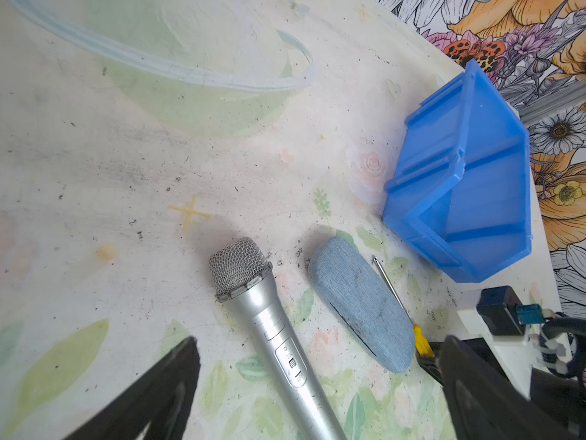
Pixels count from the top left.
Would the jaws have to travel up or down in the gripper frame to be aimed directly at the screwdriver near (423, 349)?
Down.
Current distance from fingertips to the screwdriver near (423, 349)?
About 27.5 centimetres.
